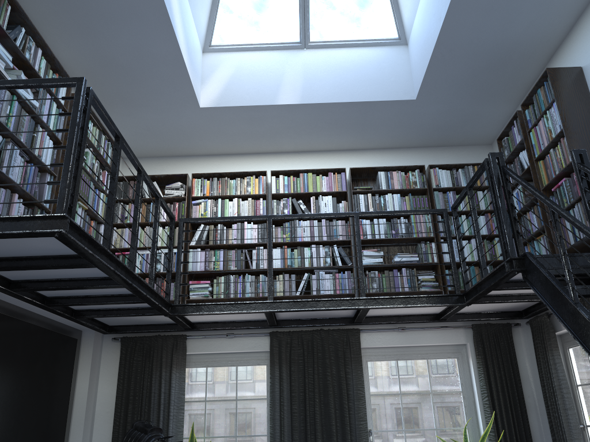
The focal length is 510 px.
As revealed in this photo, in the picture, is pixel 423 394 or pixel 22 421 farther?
pixel 423 394

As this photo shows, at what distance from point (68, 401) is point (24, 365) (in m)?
0.94

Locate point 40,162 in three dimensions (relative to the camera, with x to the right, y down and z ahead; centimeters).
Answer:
(-180, -27, 361)

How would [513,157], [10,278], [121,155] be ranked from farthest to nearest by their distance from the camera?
[121,155] > [513,157] > [10,278]

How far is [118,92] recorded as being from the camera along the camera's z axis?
196 inches

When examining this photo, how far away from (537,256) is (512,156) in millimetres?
1832

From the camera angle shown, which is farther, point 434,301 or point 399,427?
point 399,427

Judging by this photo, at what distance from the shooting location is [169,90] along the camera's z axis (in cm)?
498

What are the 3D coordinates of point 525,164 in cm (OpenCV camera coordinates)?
(215, -34, 477)

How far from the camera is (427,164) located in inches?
241

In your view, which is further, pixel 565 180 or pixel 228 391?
pixel 228 391

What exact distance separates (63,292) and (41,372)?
0.91 metres

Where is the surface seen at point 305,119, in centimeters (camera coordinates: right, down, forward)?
(12, -88, 555)

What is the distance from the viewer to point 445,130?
5853mm

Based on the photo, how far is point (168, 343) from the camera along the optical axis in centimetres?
526

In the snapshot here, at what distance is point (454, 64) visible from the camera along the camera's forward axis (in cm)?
475

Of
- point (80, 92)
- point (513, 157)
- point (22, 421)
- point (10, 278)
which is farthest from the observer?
point (513, 157)

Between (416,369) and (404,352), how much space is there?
21cm

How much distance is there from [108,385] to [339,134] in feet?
11.9

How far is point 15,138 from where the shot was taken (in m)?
3.31

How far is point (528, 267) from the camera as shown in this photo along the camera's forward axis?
3.46 metres

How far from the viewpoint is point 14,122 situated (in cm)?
334

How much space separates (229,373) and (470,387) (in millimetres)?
2507
